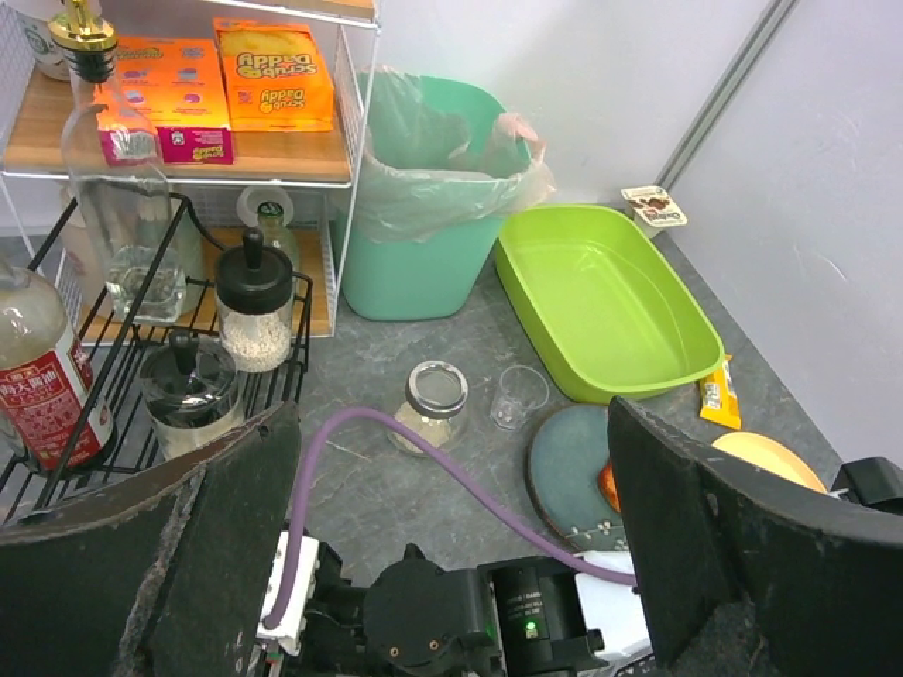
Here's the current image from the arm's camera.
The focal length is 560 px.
Prompt: Splitting the image down the middle and listing items per half, on which half's list, right or left, does the black-lidded jar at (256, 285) not appear?
Response: Right

Prompt: If the camera rolled a half turn around its lens axis, which side of the image would the black-lidded jar be on, right or left?
Response: Right

